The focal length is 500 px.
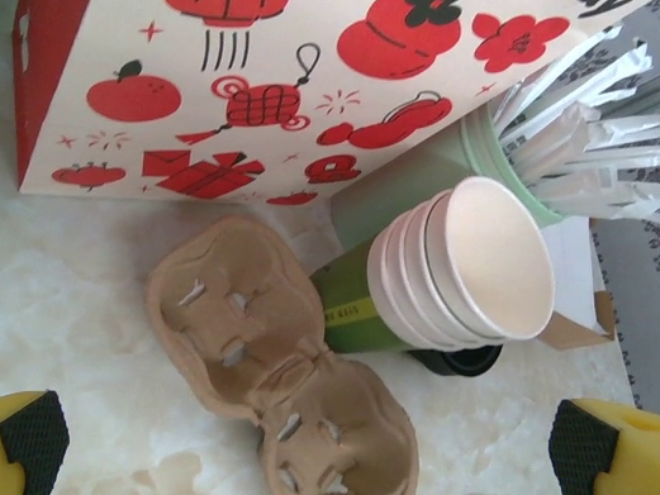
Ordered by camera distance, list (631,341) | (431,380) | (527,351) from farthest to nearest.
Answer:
(631,341)
(527,351)
(431,380)

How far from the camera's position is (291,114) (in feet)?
0.815

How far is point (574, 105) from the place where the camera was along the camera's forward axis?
247 millimetres

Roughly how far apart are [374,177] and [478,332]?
0.531 feet

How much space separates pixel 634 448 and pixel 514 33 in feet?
0.661

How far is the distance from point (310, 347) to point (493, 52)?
0.647ft

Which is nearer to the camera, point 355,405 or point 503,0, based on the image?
point 503,0

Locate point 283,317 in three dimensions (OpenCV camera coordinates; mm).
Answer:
(-31, 45, 326)

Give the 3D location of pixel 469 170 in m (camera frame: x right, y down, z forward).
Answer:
(0.086, -0.048, 0.313)

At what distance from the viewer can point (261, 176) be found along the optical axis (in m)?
0.313

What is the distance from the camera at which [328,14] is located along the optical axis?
0.188 meters

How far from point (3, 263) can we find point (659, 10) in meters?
0.726

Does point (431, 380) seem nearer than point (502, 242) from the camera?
No

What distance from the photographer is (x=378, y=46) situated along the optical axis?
0.701 ft

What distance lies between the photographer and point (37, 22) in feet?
0.729

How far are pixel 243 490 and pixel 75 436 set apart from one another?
0.105 m

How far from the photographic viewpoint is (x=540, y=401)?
51.3 cm

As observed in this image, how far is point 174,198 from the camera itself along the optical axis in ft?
1.061

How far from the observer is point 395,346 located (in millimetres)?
295

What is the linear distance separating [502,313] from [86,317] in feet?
0.748

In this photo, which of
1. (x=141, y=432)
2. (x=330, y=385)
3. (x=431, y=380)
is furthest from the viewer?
(x=431, y=380)

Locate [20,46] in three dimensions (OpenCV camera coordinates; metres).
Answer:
(-0.168, -0.110, 0.259)

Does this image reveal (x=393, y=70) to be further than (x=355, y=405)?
No
